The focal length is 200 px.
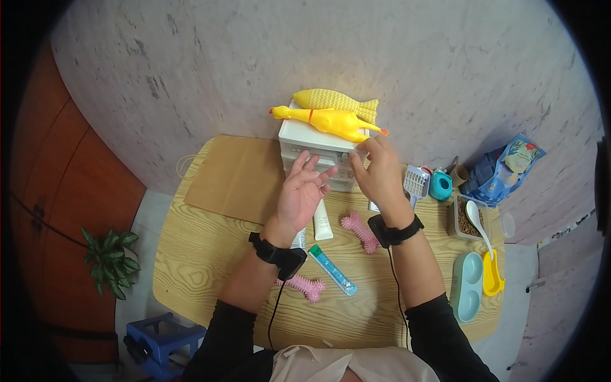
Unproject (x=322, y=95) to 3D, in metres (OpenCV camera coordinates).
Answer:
(0.026, -0.202, 0.404)

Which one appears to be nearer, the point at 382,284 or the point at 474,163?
the point at 382,284

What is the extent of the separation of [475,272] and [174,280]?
2.850ft

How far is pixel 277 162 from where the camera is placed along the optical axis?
574 millimetres

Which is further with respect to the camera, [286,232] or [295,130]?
[295,130]

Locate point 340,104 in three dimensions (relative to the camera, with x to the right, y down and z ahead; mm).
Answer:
(65, -180, 406)

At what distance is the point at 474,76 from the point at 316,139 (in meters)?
0.41

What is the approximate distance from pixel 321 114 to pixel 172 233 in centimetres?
53.4

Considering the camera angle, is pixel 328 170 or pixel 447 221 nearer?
pixel 328 170

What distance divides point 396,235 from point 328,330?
0.939 feet

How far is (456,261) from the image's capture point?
0.43 metres

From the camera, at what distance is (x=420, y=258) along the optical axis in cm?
29.0

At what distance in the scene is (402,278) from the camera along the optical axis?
30.9cm

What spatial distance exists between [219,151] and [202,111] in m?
0.15

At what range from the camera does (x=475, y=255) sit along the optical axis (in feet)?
1.30

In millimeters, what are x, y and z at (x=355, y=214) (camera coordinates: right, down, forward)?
(113, 70, 481)

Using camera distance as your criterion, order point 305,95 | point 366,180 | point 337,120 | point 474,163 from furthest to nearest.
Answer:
1. point 474,163
2. point 305,95
3. point 337,120
4. point 366,180

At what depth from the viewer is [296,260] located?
0.33 metres

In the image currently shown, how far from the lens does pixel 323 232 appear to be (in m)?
0.48

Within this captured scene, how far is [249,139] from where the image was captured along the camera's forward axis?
61.0 centimetres

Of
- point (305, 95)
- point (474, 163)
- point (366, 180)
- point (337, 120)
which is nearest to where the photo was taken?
point (366, 180)

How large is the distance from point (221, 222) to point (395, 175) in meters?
0.44

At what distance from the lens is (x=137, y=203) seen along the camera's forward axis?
1255mm
